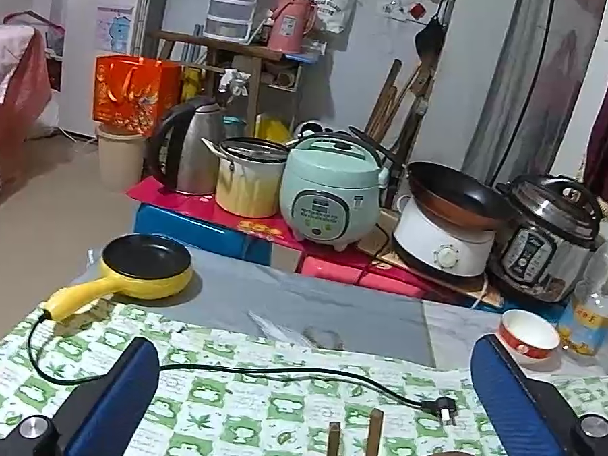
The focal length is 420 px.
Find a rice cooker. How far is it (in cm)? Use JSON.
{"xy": [331, 193], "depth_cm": 79.7}
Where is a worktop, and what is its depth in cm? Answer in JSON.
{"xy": [207, 450], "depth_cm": 37.2}
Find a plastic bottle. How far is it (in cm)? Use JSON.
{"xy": [601, 301], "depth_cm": 63.6}
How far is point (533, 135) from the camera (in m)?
2.06
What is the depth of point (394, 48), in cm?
214.6
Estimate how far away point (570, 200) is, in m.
0.85
